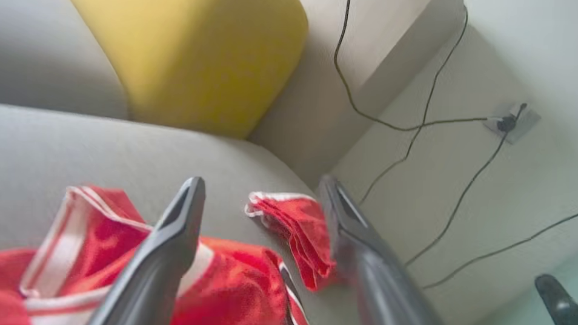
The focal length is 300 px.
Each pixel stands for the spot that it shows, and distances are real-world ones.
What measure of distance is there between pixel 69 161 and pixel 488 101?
2.973 ft

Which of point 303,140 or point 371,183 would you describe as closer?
point 303,140

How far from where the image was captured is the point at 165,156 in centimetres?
39.7

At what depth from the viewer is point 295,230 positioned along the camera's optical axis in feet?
1.245

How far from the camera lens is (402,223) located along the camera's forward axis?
88.7 cm

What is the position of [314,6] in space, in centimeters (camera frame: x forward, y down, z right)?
(73.4, -39.8, 6.5)

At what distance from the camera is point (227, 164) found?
19.43 inches

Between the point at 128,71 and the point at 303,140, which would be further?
the point at 303,140

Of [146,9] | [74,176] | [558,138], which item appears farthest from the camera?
[558,138]

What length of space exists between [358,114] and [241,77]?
1.072ft

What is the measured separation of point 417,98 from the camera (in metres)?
0.856

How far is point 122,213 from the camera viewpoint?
0.789 feet

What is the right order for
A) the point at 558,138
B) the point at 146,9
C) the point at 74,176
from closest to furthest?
the point at 74,176 < the point at 146,9 < the point at 558,138

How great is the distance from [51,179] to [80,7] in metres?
0.742

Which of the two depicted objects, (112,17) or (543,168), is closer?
(112,17)

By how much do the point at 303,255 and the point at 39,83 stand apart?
1.581ft

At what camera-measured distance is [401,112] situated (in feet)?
2.876

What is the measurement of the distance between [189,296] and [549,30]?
991 mm

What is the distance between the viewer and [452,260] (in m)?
0.843

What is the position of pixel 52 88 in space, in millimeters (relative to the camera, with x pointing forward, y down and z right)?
(436, -121, -390)

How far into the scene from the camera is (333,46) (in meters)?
0.709

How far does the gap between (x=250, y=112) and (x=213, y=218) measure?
39.9 cm

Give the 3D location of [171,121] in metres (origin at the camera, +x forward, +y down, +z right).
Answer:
(0.592, -0.084, -0.245)
